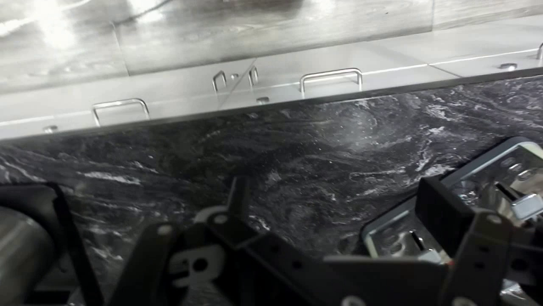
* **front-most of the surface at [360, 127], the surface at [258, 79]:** The surface at [360, 127].
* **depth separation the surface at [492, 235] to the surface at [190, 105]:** 428 millimeters.
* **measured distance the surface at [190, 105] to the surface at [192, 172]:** 121 millimeters.
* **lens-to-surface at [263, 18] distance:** 1154 millimeters.
